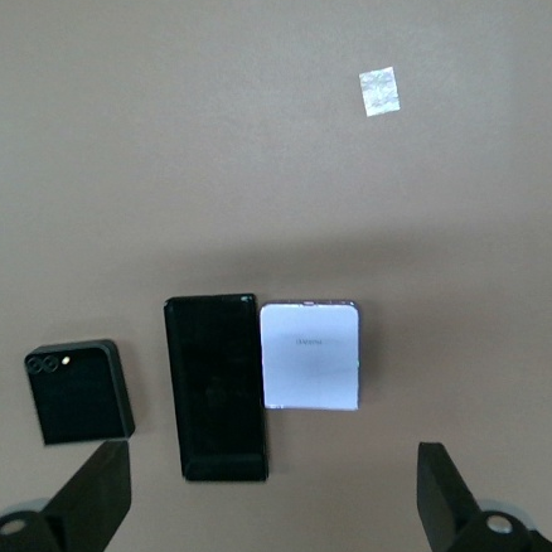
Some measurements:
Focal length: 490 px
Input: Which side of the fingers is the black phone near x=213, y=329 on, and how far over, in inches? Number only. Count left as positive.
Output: +2.4
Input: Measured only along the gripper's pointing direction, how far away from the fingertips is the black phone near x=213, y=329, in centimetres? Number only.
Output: 21.4
